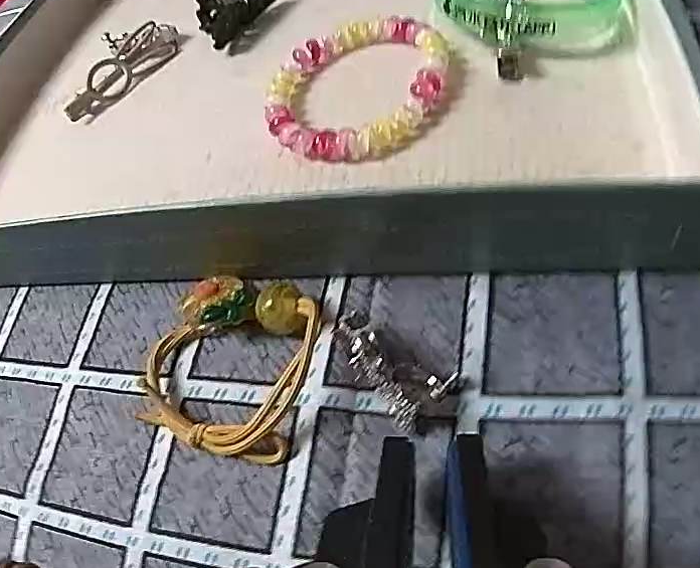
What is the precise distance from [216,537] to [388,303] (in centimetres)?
7.5

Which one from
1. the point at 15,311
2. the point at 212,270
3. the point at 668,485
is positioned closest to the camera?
the point at 668,485

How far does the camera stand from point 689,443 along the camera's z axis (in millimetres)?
123

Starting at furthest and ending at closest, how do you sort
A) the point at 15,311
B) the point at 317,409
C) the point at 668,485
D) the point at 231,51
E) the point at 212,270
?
the point at 231,51 → the point at 15,311 → the point at 212,270 → the point at 317,409 → the point at 668,485

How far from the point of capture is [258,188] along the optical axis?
0.638ft

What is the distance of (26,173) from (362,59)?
0.15m

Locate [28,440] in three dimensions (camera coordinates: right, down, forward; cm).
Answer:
(-9.8, 4.6, 16.5)

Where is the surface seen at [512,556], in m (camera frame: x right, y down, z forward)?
(0.024, 0.041, 0.084)

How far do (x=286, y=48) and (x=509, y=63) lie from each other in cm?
9.1

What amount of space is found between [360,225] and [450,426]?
0.05 m

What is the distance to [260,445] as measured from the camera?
0.482ft

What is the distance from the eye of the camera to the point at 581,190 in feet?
0.42

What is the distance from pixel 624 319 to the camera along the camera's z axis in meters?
0.14

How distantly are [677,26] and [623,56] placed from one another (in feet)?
0.12

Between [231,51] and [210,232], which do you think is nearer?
[210,232]

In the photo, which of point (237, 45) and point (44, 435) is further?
point (237, 45)

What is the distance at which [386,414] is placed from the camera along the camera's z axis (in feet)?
0.48

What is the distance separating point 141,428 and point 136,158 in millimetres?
107

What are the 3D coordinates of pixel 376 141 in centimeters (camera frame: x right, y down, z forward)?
(0.8, -4.4, 18.7)

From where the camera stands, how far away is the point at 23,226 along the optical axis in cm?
16.5

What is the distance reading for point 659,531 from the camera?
0.375ft

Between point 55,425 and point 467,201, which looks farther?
point 55,425

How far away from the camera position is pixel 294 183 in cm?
19.3
